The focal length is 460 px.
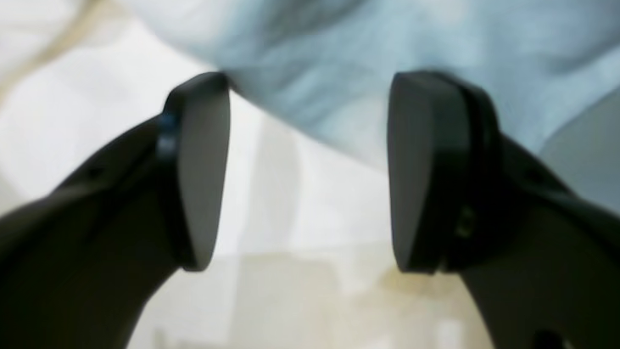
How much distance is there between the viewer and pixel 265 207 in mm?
171

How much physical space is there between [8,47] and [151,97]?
0.06 meters

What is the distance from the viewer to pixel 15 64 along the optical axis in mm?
175

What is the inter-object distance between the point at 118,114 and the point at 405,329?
0.13m

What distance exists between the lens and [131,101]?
173 millimetres

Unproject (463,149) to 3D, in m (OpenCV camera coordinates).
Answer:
(0.027, -0.005, 0.080)

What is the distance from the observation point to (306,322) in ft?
0.56

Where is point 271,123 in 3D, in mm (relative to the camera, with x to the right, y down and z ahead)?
(-14, -19, 167)

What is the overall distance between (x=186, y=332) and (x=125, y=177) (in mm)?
121

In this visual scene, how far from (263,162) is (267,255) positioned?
0.03 meters

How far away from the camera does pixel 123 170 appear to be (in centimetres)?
8.5

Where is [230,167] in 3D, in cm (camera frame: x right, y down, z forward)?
(-2.9, -0.3, 17.3)

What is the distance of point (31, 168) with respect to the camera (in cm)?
19.7

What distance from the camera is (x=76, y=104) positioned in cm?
17.9

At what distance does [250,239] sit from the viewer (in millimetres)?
174

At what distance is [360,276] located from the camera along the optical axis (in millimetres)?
163

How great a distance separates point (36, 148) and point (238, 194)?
3.51 inches
